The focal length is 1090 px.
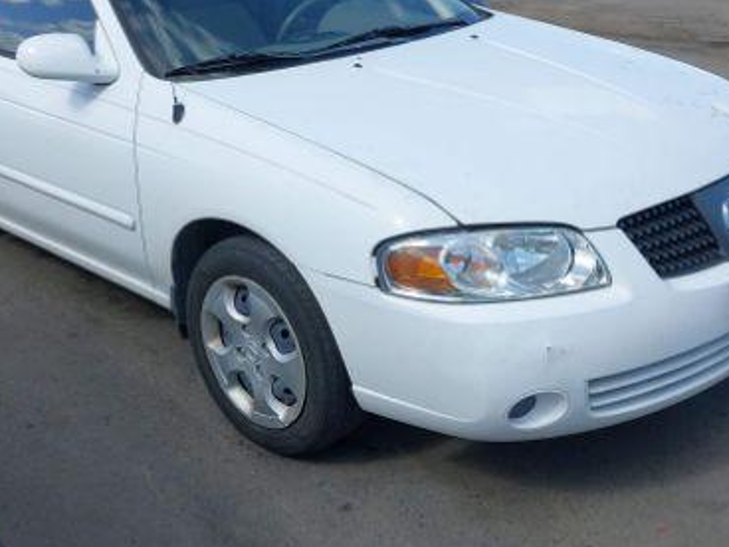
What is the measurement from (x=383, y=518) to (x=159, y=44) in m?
1.73

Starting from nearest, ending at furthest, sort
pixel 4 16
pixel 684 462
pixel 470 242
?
pixel 470 242 < pixel 684 462 < pixel 4 16

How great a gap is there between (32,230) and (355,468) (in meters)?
1.83

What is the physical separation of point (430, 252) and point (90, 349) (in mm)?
1843

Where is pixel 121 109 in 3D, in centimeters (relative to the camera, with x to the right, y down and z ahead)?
(-81, -55, 359)

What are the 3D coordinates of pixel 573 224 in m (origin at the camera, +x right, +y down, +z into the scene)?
(0.54, -0.13, 2.90)

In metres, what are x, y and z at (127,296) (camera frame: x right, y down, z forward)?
(-1.02, 0.10, 4.64)

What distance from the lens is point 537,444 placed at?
346 cm

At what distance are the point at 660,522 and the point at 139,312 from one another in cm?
228

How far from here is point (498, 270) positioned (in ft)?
9.35

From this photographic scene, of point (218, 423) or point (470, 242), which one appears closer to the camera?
point (470, 242)

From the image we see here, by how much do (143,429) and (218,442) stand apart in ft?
0.92

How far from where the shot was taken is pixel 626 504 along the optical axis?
317cm

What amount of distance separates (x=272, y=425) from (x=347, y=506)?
1.17 ft

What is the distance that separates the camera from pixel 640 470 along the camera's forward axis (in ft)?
10.9

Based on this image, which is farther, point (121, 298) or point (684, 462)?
point (121, 298)

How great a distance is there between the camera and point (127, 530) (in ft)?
10.1

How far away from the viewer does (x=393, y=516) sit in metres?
3.13

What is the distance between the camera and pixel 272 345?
3.26 meters

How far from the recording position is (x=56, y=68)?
11.6 ft

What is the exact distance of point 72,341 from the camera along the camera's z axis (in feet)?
13.9

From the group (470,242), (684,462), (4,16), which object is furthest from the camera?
(4,16)

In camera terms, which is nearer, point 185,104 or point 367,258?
point 367,258
